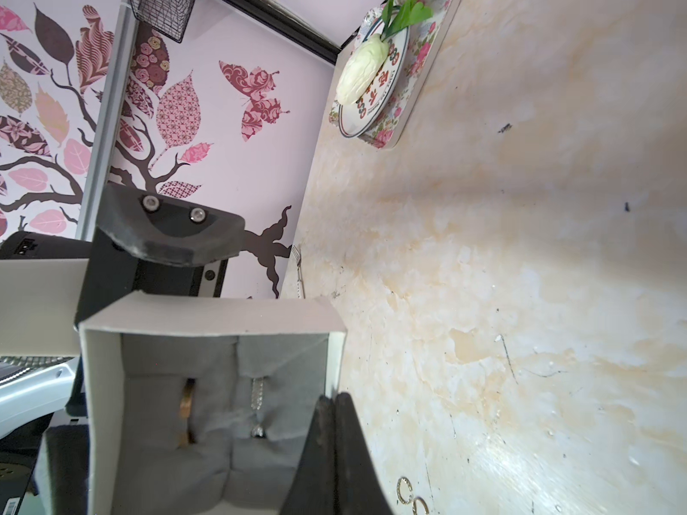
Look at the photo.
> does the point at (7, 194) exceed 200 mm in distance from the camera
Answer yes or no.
yes
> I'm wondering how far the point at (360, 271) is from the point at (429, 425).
Just about 216 mm.
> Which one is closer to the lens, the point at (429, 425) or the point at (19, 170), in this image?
The point at (429, 425), I think.
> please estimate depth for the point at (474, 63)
I'd estimate 321 mm.
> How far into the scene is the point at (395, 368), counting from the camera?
It's roughly 345 mm from the lens.
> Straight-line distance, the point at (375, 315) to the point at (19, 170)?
My estimate is 735 mm.
